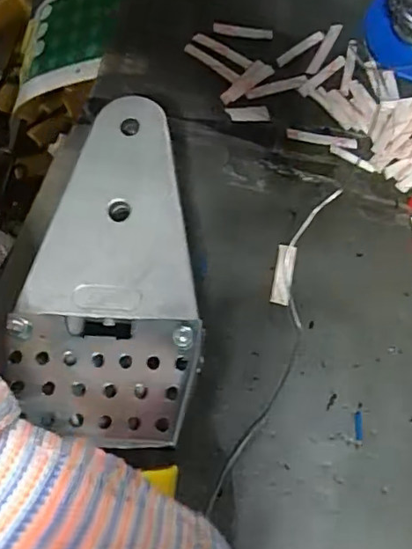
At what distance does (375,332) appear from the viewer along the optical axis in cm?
23.6

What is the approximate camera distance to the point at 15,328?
0.21 m

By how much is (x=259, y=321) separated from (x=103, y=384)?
74 mm

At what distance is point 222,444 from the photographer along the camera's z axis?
223 millimetres

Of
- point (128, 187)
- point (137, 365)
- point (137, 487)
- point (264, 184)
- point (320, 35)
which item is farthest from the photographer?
point (320, 35)

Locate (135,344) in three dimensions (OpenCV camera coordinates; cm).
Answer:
(-2.5, 2.5, 20.1)

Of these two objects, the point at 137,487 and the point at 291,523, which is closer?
the point at 137,487

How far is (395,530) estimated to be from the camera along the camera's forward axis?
0.21 m

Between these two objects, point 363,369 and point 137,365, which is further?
point 363,369

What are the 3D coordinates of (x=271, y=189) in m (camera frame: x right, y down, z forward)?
(0.031, -0.040, 0.261)

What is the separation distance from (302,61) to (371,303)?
0.13 metres

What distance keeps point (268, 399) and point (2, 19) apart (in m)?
0.89

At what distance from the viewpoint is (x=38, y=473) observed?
0.15 metres

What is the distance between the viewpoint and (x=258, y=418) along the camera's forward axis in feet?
0.74

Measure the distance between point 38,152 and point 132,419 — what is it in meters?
0.83

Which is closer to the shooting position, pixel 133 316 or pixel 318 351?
pixel 133 316

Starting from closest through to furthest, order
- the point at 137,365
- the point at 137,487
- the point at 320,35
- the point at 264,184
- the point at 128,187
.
the point at 137,487, the point at 137,365, the point at 128,187, the point at 264,184, the point at 320,35

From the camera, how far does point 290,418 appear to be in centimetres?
22.5

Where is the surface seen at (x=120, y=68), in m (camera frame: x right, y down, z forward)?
(-0.044, -0.106, 0.287)

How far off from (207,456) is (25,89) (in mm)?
227

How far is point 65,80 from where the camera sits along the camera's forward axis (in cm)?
29.9

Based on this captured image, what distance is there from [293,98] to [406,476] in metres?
0.18

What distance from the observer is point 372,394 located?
0.23m
